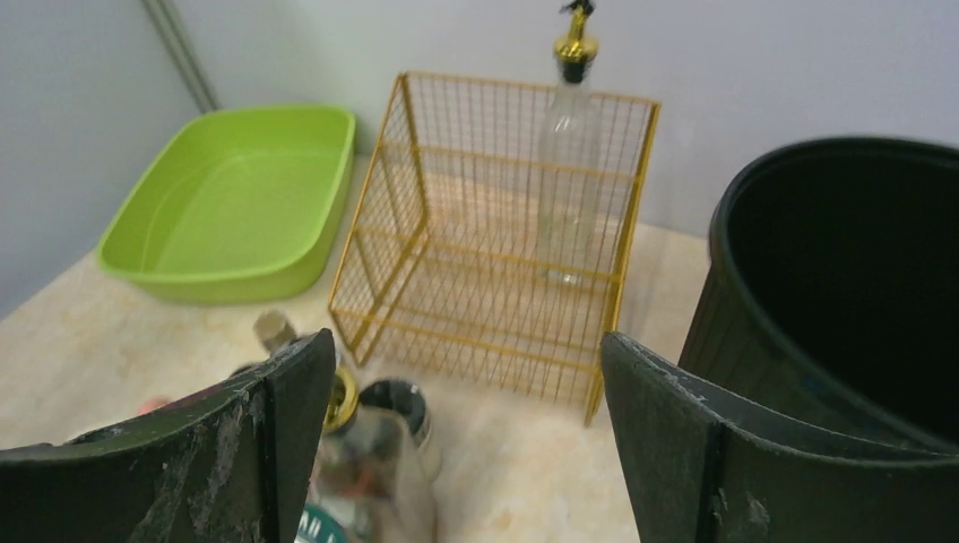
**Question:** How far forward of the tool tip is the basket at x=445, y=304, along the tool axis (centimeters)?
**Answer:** About 27.6 centimeters.

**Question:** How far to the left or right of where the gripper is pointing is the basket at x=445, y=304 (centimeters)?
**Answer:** 3.8 centimeters left or so.

